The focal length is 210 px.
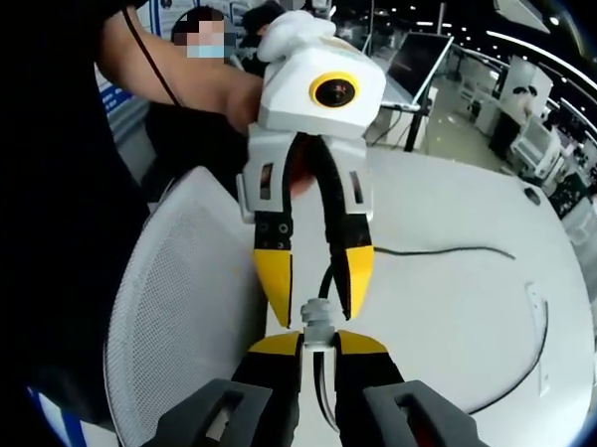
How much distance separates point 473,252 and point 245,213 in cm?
45.4

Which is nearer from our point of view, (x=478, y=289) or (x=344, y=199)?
(x=344, y=199)

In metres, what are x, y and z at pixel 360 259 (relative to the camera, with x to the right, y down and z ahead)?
(0.039, 0.023, 0.128)

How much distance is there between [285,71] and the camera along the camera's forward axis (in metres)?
0.09

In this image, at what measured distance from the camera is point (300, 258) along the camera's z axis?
1.142 ft

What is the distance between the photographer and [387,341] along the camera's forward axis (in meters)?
0.25

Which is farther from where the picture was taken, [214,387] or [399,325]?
[399,325]

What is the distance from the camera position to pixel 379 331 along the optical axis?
26.4cm

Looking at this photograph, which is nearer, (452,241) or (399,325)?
(399,325)

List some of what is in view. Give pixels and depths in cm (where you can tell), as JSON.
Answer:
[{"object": "cable gland", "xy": [318, 321]}, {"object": "chair", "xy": [177, 283], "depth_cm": 23.8}]

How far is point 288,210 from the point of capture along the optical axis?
0.416 feet

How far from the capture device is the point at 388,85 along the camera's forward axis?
0.55 metres

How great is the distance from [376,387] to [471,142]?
3.38m

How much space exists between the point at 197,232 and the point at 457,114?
433.6 cm

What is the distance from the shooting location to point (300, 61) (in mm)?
81

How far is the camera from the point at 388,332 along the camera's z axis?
0.26 metres

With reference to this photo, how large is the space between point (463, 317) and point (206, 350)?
416mm

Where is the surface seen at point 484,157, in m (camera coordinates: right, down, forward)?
(2.415, -0.913, 1.867)
